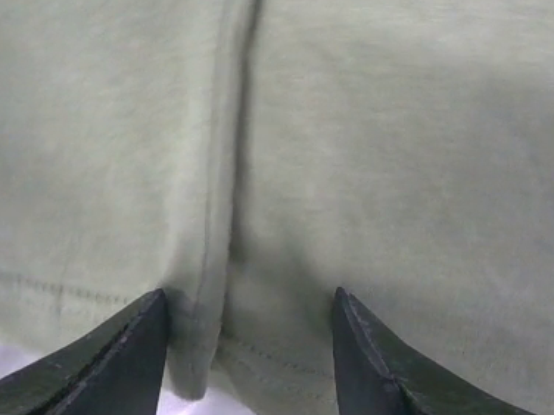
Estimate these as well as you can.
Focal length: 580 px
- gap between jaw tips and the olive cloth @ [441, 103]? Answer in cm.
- Roughly 6.8 centimetres.
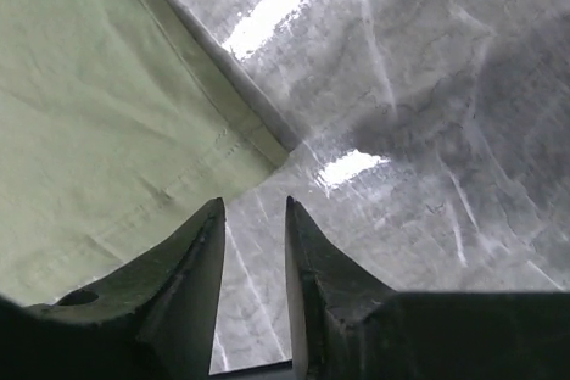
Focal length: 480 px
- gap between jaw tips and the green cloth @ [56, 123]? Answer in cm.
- Roughly 14.1 centimetres.
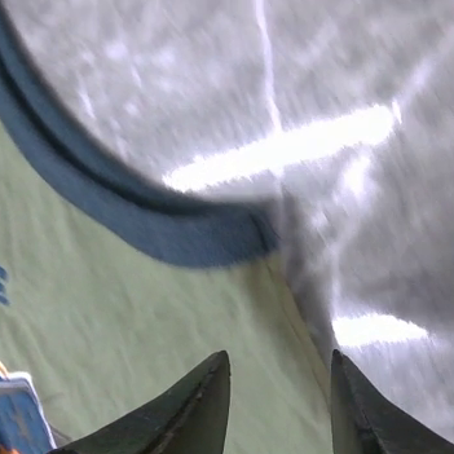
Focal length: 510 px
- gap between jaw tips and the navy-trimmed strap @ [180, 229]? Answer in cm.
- Roughly 6.9 centimetres.
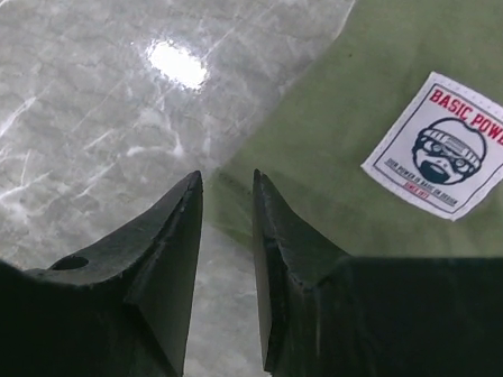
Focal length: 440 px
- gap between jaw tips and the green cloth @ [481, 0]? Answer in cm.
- Roughly 10.2 centimetres.
